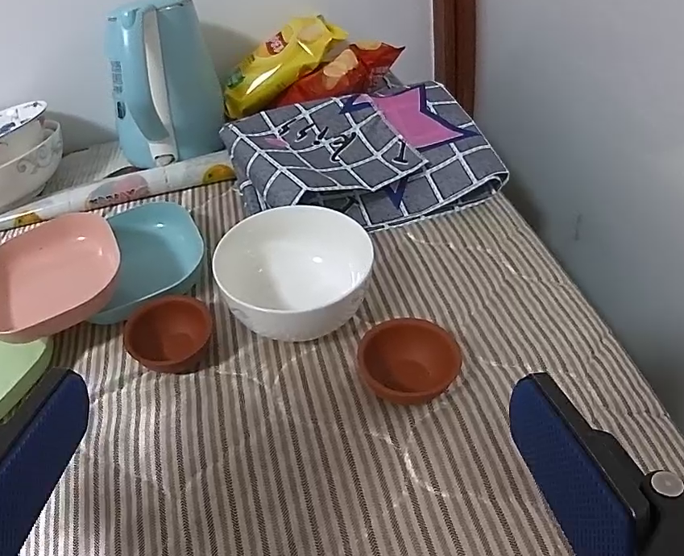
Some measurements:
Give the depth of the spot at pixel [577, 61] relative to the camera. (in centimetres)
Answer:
47.8 cm
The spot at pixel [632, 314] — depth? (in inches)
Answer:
19.7 in
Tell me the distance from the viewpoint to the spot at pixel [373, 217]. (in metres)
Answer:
0.484 m
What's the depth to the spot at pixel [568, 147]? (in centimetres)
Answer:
55.0 cm
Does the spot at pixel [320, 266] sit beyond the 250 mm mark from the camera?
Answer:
Yes
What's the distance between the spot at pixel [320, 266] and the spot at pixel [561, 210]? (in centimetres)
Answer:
36.7 cm
